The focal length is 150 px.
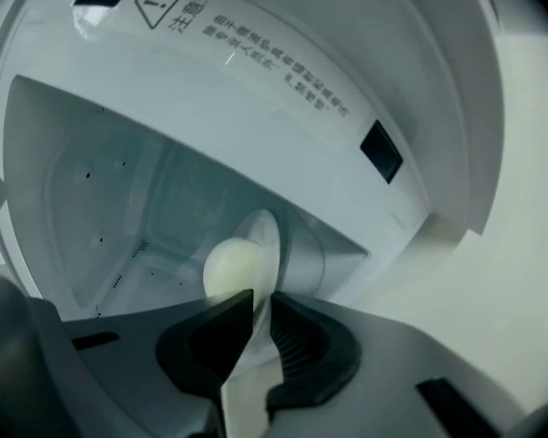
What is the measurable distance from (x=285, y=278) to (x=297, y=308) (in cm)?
4.6

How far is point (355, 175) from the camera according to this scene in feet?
0.150

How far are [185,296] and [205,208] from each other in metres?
0.190

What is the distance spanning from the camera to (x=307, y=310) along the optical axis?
0.075 m

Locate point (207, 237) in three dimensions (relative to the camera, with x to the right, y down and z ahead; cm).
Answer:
(-15.2, 4.2, 33.1)

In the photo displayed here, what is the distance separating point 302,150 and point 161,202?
335 mm

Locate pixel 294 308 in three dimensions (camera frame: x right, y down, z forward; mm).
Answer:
(12, 50, 78)

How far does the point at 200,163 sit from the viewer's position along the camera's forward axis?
0.257 metres

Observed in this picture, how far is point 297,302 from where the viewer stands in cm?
8.6

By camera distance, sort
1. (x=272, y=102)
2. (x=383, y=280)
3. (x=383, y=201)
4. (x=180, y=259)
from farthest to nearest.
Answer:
(x=180, y=259), (x=383, y=280), (x=383, y=201), (x=272, y=102)

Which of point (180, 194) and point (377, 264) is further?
point (180, 194)

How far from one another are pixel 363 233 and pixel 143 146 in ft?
0.944

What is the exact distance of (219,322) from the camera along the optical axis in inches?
2.53

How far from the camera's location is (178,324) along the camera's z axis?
0.051 meters

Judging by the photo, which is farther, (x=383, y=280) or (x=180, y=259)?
(x=180, y=259)

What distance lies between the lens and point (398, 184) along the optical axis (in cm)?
5.2

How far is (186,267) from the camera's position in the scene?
1.051 feet

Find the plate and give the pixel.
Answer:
(260, 238)
